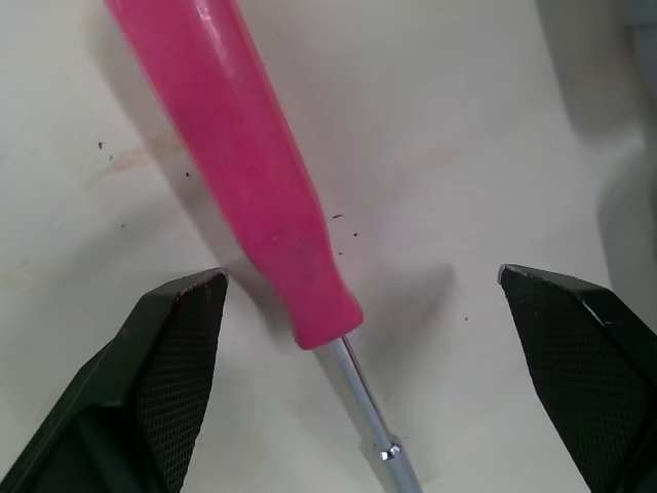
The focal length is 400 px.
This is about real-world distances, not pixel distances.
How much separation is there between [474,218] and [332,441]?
0.080m

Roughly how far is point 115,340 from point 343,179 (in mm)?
59

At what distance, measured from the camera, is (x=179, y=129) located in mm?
73

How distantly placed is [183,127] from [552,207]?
0.096 metres

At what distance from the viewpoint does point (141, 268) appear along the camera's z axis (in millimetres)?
95

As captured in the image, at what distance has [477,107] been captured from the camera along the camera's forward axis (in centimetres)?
9.6

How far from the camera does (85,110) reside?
0.265 ft

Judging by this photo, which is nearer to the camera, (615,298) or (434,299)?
(615,298)

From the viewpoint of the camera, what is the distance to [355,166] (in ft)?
0.315

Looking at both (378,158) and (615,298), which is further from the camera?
(378,158)

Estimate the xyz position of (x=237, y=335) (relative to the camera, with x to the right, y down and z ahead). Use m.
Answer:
(-0.024, 0.023, 0.105)

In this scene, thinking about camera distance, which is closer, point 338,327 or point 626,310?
point 626,310

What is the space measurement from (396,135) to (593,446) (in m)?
0.073

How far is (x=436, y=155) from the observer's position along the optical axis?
0.323 ft

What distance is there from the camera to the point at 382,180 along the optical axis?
0.322 feet

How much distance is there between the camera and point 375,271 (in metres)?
0.107

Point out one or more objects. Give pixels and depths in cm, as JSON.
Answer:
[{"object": "metal shaft", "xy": [365, 394], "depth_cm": 12.0}]

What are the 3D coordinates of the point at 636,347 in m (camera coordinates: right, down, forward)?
(0.047, 0.015, 0.061)
